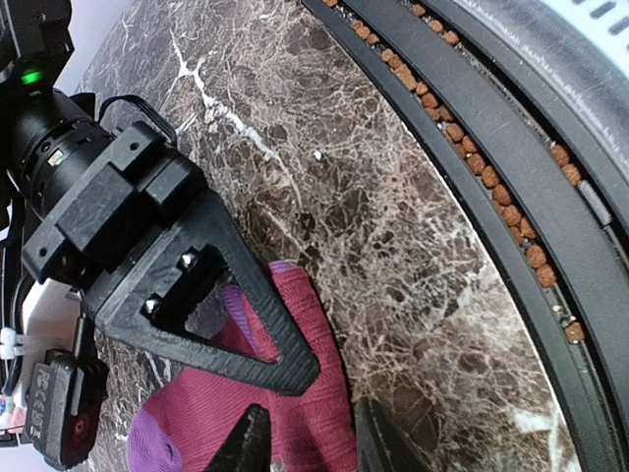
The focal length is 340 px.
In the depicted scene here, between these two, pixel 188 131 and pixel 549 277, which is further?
pixel 188 131

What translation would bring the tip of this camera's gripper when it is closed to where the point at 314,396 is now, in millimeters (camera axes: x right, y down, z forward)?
(1, 8, 30)

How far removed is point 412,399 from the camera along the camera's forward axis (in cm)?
11.5

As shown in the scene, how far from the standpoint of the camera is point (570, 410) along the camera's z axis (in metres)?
0.080

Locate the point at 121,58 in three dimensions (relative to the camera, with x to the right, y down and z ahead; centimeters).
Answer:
(-26.7, -25.7, 38.9)

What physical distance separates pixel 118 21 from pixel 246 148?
0.565 meters

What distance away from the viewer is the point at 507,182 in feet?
0.350

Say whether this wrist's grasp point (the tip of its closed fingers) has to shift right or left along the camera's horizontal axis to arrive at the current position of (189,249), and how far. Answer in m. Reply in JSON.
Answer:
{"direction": "left", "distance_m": 0.044}

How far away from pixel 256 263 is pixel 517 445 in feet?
0.389

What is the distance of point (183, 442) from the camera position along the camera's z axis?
0.570 ft

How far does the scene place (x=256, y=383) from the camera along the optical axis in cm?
11.4

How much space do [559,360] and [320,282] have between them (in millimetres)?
102

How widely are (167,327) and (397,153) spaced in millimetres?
113

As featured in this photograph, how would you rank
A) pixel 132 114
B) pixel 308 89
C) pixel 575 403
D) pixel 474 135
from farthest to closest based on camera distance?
pixel 132 114 → pixel 308 89 → pixel 474 135 → pixel 575 403

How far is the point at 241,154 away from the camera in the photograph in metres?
0.190

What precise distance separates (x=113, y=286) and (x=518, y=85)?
171mm

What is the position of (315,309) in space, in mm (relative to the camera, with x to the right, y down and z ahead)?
(4, 29, 137)

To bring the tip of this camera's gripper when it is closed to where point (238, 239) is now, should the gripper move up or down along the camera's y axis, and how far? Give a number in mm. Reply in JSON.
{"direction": "up", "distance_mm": 53}

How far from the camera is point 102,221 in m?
0.089

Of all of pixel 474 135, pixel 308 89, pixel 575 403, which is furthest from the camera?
pixel 308 89

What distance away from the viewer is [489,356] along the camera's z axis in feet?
0.333

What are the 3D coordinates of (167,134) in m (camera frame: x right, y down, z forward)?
(-0.109, -0.081, 0.243)

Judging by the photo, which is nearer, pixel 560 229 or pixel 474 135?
pixel 560 229

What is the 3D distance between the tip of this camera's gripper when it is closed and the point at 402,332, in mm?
49

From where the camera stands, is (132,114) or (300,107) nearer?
(300,107)

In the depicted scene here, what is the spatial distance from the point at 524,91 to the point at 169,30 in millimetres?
350

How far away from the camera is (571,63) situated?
3.53 inches
